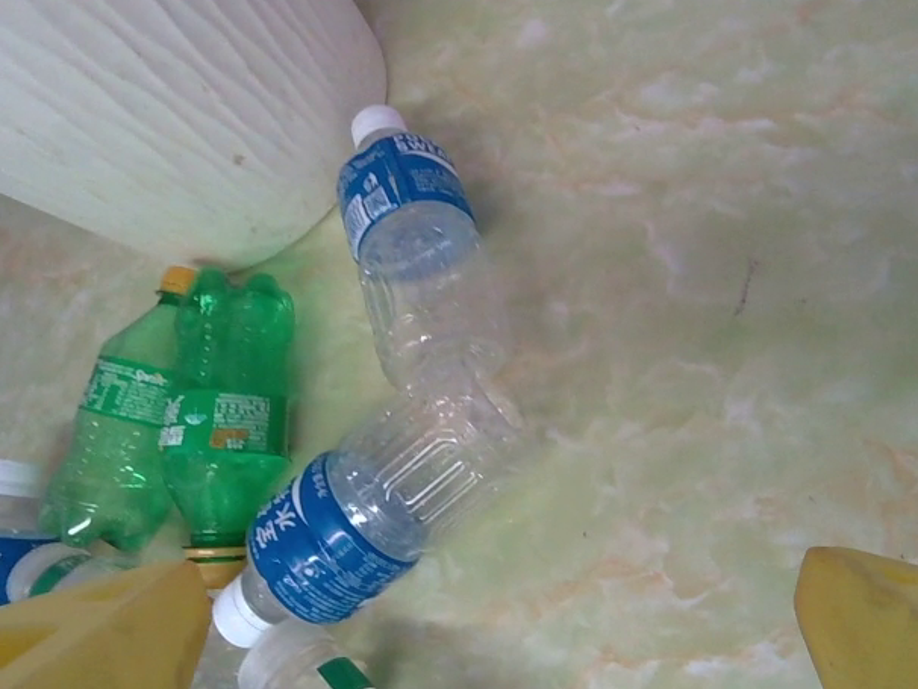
Q1. When laying out callouts, which side of the green bottle at column 223, row 435, left or right, is nearer the gripper?
A1. right

Q2. Would a rightward swipe starting at the green bottle at column 223, row 435, as seen by the camera, head toward the white cap at column 371, row 118?
A2. yes

